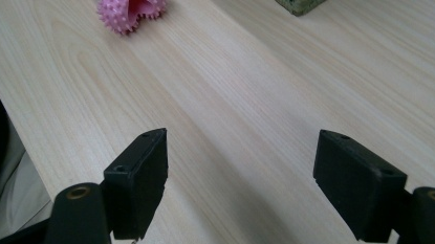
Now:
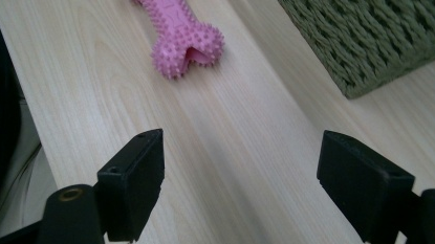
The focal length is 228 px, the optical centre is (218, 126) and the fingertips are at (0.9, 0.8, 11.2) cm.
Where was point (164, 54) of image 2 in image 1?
[106, 5]
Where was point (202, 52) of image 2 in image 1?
[148, 1]
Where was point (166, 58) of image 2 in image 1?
[109, 7]
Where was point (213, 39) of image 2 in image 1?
out of view
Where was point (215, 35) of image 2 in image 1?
out of view
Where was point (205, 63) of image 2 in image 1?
[154, 13]
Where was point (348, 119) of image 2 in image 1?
[306, 37]
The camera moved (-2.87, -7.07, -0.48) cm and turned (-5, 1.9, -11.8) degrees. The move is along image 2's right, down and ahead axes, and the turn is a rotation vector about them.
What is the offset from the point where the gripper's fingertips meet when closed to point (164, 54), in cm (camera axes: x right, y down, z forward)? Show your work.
Match in image 1: (106, 5)
Lens distortion: small
Without the rotation = (106, 5) rotated by (5, -1.9, 11.8) degrees = (121, -47)
Parallax in y = -47 - 54 = -101 px
Pixels from centre = -47 - 126 = -173 px
Depth = (focal length * move down - pixels from centre * move ahead) / parallax = (228 * (-7.07) - (-173) * (-0.48)) / (-101) = (-1611.96 - 83.04) / (-101) = -1695 / (-101) = 16.8 cm
Right of the camera = (x - centre x) * depth / focal length = (164 - 218) * 16.8 / 228 = -4.0 cm
Down from the camera = (y - centre y) * depth / focal length = (54 - 126) * 16.8 / 228 = -5.3 cm
From the fingertips = (right, down, depth) - fingertips = (-4.0, -5.3, 16.8) - (0.9, 0.8, 11.2) = (-4.9, -6.1, 5.6) cm
Between the fingers? no
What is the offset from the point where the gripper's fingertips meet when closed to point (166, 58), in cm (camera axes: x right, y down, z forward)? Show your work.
Match in image 1: (109, 7)
Lens distortion: small
Without the rotation = (109, 7) rotated by (5, -1.9, 11.8) degrees = (124, -44)
Parallax in y = -44 - 58 = -102 px
Pixels from centre = -44 - 126 = -170 px
Depth = (focal length * move down - pixels from centre * move ahead) / parallax = (228 * (-7.07) - (-170) * (-0.48)) / (-102) = (-1611.96 - 81.6) / (-102) = -1693.56 / (-102) = 16.6 cm
Right of the camera = (x - centre x) * depth / focal length = (166 - 218) * 16.6 / 228 = -3.8 cm
Down from the camera = (y - centre y) * depth / focal length = (58 - 126) * 16.6 / 228 = -5.0 cm
From the fingertips = (right, down, depth) - fingertips = (-3.8, -5.0, 16.6) - (0.9, 0.8, 11.2) = (-4.7, -5.8, 5.4) cm
Between the fingers? no
